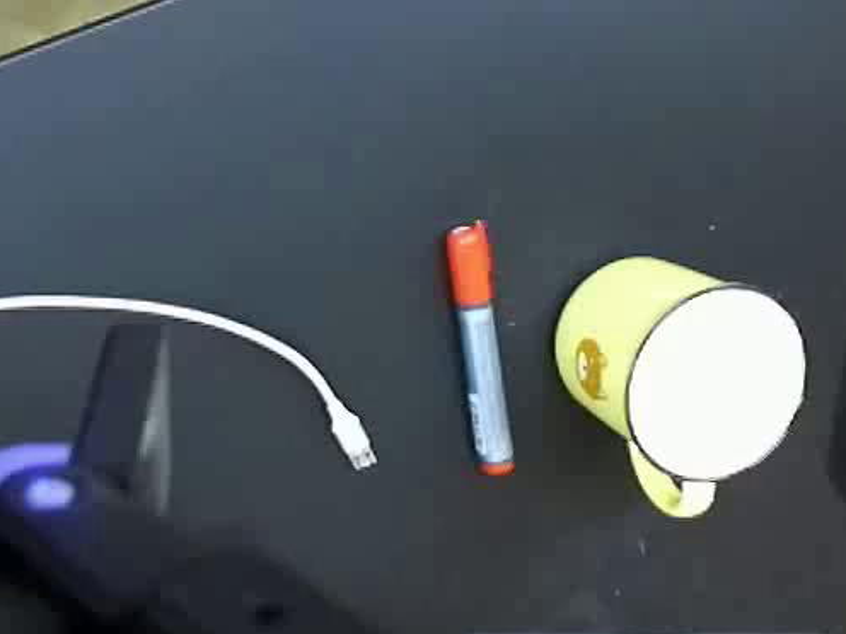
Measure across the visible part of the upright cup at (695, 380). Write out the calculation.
Real size ≈ 11.8 cm
Edge pixels: (597, 271), (764, 456)
Size in the image = √((764 - 597)² + (456 - 271)²) = 249 px
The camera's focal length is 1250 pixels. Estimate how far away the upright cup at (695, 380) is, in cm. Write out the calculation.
Distance from the camera = focal length · real size / size in the image = 1250 · 11.8 / 249 = 59.2 cm
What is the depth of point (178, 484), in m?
0.612
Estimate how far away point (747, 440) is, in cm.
57.5
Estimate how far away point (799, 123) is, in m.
0.659
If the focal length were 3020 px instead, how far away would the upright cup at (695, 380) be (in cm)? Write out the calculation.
Distance from the camera = focal length · real size / size in the image = 3020 · 11.8 / 249 = 143.1 cm
